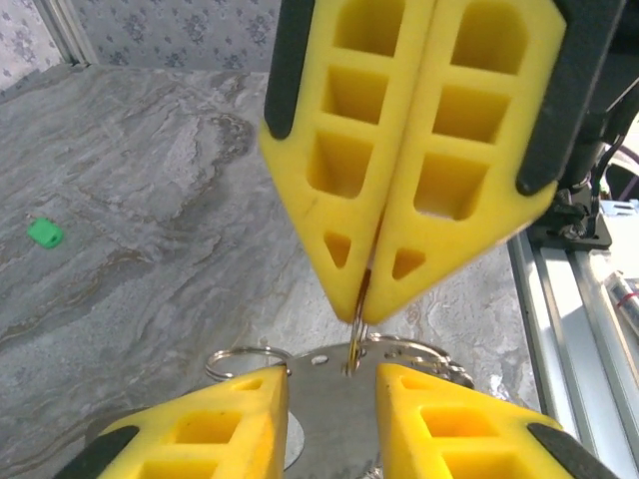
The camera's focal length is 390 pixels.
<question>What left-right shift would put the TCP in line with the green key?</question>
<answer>285 mm to the left.</answer>
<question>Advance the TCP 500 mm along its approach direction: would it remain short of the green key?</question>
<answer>No.</answer>
